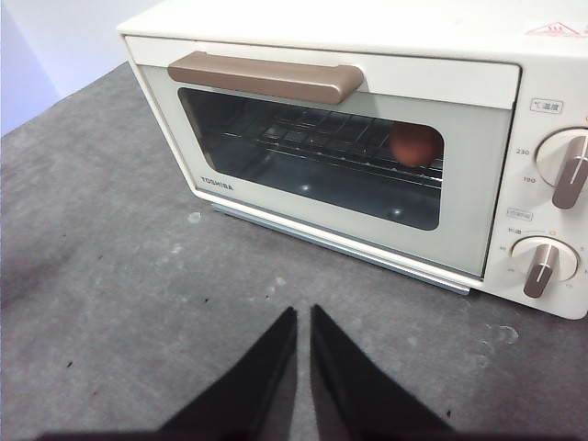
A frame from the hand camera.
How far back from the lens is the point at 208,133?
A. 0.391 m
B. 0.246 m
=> A
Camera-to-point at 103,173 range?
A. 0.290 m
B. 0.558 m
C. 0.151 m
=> B
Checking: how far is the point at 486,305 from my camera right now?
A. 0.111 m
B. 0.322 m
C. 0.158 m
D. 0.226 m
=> B
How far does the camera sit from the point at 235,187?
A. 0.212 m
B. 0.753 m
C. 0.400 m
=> C
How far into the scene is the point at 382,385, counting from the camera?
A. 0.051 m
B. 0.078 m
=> B
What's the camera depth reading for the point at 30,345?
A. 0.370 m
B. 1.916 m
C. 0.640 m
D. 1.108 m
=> A
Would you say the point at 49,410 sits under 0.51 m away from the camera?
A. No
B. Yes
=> B
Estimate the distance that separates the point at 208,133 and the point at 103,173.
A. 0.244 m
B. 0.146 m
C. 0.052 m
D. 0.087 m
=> A
